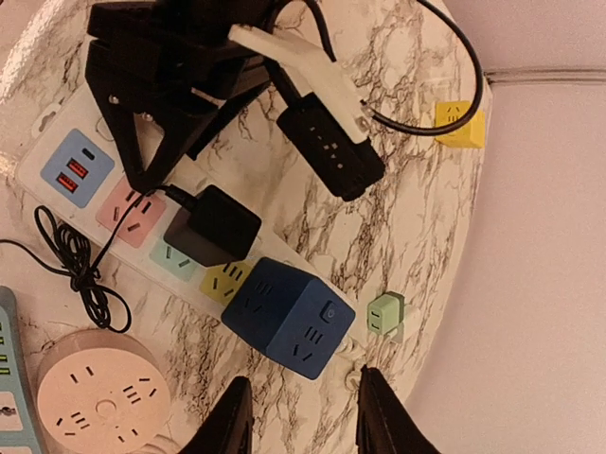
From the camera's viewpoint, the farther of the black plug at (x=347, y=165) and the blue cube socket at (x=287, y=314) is the blue cube socket.
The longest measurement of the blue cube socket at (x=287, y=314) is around 80 mm.
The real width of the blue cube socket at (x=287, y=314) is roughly 56 mm.
